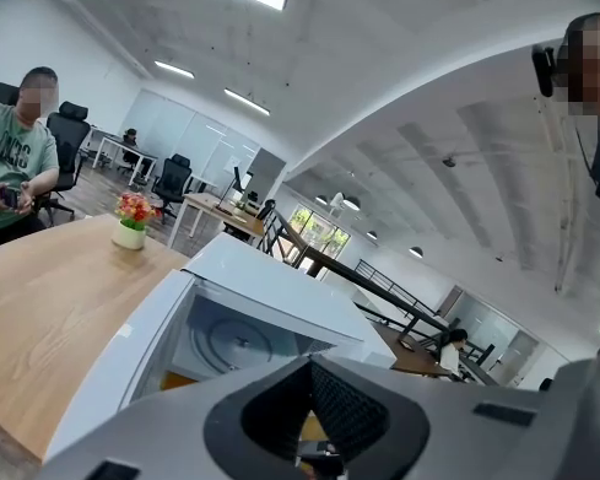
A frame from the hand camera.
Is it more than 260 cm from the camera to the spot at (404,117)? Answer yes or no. no
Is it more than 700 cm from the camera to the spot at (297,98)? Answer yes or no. no
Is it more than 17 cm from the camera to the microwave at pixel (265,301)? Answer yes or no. yes
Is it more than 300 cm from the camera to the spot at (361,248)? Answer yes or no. yes
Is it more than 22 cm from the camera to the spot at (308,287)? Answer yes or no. yes
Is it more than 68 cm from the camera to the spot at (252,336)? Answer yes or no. no
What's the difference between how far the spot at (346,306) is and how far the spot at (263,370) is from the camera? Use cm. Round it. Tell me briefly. Around 39 cm deeper.
